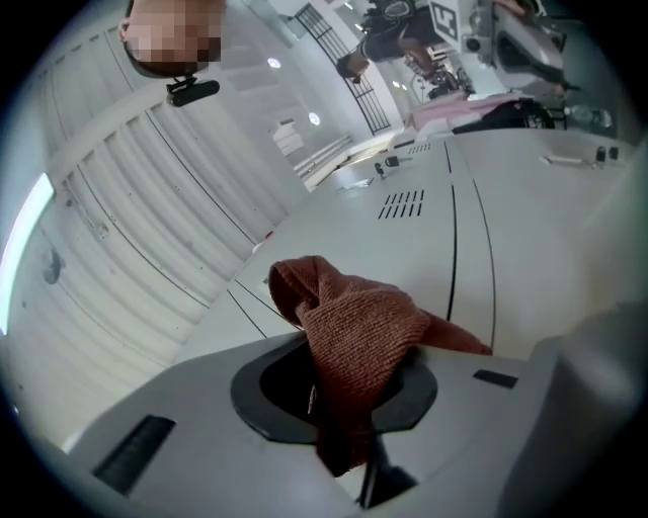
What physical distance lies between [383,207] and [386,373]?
21.1cm

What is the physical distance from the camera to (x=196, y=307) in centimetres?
103.0

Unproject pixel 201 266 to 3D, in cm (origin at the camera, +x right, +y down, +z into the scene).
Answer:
(-103.0, 7.6, 106.7)

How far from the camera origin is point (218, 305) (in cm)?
31.2

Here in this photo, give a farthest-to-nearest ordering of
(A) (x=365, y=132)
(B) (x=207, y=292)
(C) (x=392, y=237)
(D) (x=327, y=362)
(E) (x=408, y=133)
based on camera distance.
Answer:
(A) (x=365, y=132) > (B) (x=207, y=292) > (E) (x=408, y=133) > (C) (x=392, y=237) > (D) (x=327, y=362)

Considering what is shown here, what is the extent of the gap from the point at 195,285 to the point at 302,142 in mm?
4740

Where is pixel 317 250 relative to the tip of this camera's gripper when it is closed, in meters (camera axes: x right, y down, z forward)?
(-0.021, -0.064, 0.121)

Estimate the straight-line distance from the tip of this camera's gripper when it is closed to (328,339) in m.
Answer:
0.038

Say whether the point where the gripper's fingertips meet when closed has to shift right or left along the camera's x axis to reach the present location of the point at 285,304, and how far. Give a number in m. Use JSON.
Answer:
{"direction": "left", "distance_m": 0.037}

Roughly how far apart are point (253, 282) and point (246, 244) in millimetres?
1236

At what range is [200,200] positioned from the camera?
1.026 m

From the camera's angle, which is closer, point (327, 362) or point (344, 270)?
point (327, 362)

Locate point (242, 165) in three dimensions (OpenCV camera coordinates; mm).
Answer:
(-805, -889, 1237)

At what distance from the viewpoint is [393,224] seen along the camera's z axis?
0.588ft

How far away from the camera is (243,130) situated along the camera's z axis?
3.162ft

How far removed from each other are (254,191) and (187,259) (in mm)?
864

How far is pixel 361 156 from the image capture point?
160.22 inches

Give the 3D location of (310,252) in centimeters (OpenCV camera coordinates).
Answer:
(-2.5, -0.8, 23.8)

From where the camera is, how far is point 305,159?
4.054m

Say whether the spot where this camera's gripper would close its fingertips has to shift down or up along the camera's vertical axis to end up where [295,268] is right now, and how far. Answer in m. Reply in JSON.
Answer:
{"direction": "up", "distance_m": 0.046}

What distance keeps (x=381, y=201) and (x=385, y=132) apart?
6194 millimetres

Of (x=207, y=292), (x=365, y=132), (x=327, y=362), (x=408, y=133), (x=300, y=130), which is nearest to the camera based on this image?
(x=327, y=362)

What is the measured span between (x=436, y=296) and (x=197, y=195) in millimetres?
1561

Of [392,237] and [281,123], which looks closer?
[392,237]

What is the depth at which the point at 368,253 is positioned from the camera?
0.169 metres

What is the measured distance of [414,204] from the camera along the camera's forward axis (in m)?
0.182

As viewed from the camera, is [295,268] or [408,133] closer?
[295,268]
